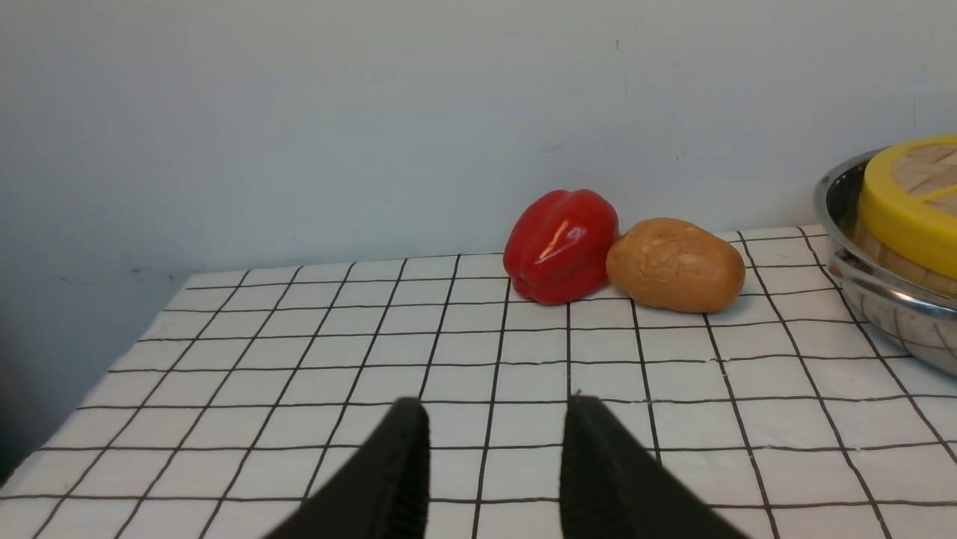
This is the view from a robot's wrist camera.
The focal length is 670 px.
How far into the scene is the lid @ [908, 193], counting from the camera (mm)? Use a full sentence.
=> From where the picture was taken, the lid @ [908, 193] is about 389 mm away.
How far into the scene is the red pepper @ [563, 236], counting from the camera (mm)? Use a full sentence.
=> From where the picture was taken, the red pepper @ [563, 236] is about 475 mm away.
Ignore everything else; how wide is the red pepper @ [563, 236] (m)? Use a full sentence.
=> A grasp on the red pepper @ [563, 236] requires a jaw opening of about 0.070 m.
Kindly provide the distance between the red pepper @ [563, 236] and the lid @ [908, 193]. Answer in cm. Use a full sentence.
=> The direct distance between the red pepper @ [563, 236] and the lid @ [908, 193] works out to 20.7 cm.
